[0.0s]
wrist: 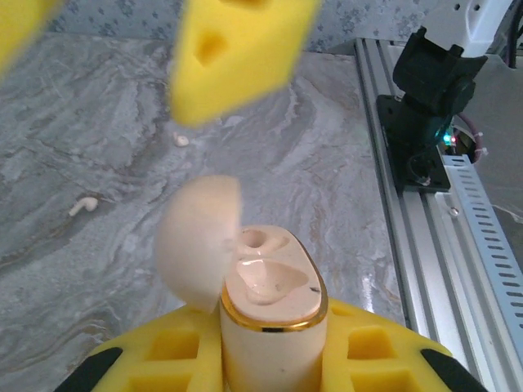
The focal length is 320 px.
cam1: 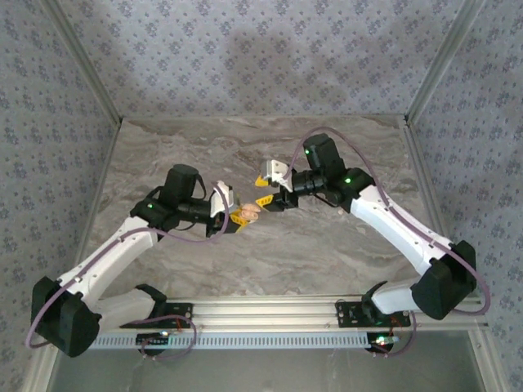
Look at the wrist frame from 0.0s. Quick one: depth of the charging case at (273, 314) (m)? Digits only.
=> 0.057
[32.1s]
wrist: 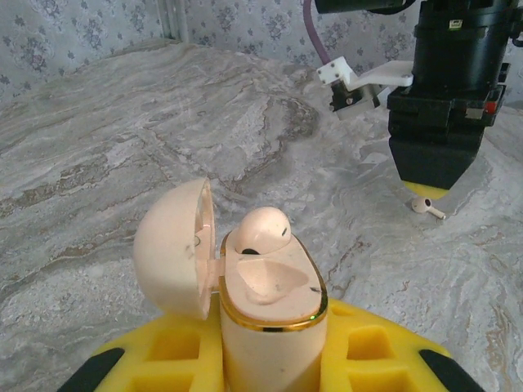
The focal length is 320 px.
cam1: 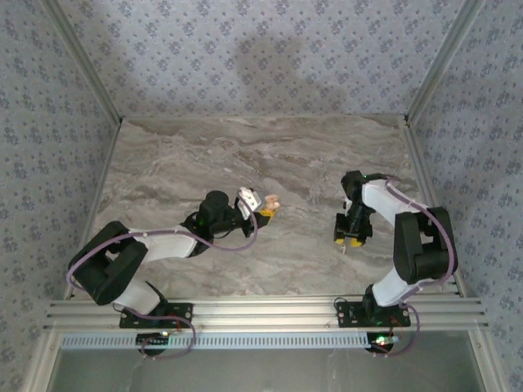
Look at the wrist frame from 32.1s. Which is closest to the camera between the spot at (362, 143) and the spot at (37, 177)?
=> spot at (37, 177)
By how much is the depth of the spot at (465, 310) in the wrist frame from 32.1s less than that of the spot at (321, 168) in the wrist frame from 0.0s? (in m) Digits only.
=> 0.185
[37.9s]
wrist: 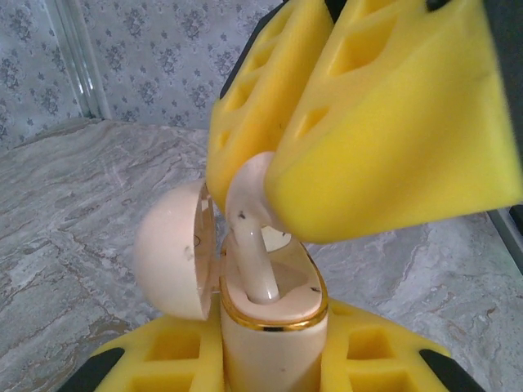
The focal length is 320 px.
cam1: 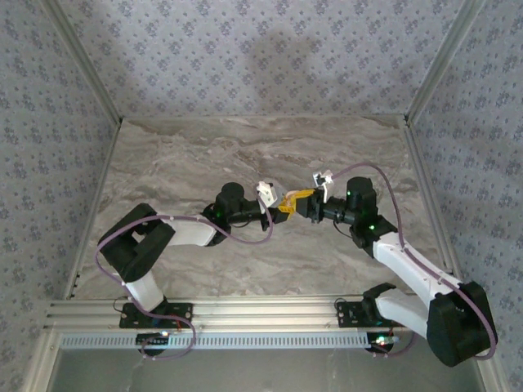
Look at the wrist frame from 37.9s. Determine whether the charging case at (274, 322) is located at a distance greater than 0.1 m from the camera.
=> no
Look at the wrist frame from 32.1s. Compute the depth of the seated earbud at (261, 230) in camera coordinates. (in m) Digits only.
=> 0.073
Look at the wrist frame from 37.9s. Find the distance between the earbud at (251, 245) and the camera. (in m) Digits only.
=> 0.057
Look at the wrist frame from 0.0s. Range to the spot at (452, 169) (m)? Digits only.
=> 0.428
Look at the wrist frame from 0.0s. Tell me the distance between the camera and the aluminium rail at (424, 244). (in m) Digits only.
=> 0.355
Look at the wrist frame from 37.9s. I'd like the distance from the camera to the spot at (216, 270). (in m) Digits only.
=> 0.071
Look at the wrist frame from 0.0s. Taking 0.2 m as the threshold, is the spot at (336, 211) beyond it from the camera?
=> yes
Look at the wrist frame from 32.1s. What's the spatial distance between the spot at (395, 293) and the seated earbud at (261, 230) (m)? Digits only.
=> 0.213
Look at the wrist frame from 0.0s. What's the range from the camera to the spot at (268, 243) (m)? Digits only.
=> 0.078
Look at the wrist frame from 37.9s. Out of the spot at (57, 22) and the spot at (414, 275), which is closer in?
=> spot at (414, 275)
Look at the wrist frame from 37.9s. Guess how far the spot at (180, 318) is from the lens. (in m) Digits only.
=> 0.063
